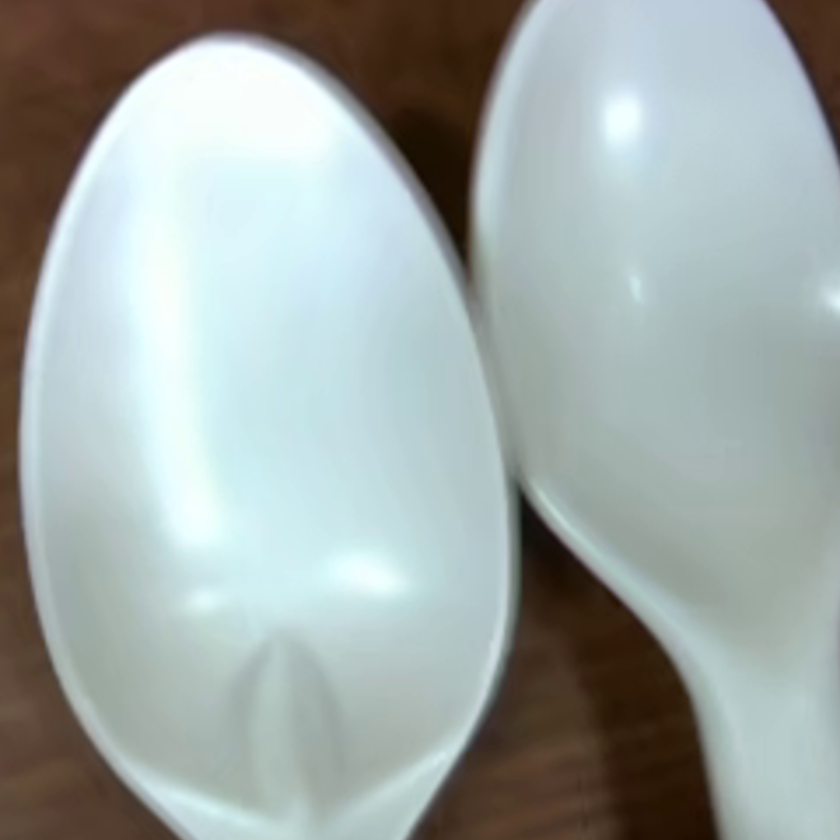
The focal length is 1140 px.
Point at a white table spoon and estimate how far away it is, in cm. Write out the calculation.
Location: (264, 481)
Endpoints: (63, 682), (513, 576)
Span in pixels = sqrt((513 - 63)^2 + (682 - 576)^2) = 462 px
Actual span ≈ 3.6 cm
Depth = focal length * actual span / span in pixels = 1140 * 3.6 / 462 = 8.9 cm
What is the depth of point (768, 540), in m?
0.091
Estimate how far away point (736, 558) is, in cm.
9.1
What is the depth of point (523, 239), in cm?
8.9
